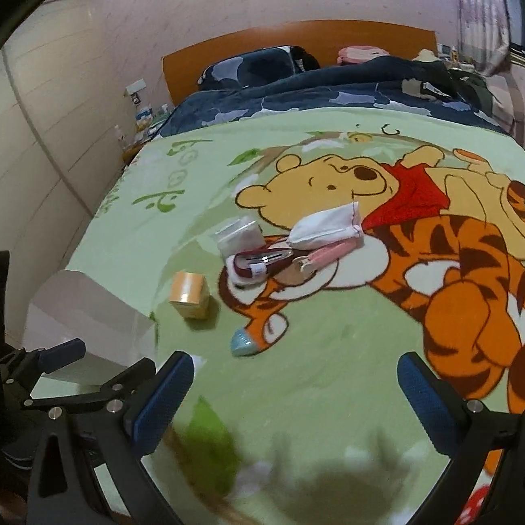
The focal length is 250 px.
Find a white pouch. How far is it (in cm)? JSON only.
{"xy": [340, 223], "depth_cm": 38.5}
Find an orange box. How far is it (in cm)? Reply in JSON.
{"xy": [190, 292], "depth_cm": 32.3}
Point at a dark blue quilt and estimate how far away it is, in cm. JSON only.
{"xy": [370, 84], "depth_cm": 93.8}
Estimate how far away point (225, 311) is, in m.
0.39
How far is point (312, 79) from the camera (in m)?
0.94
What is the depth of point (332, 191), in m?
0.49
